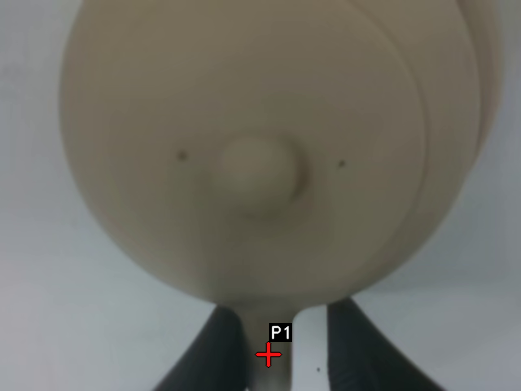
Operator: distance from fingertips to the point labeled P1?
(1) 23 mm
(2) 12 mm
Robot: (2)
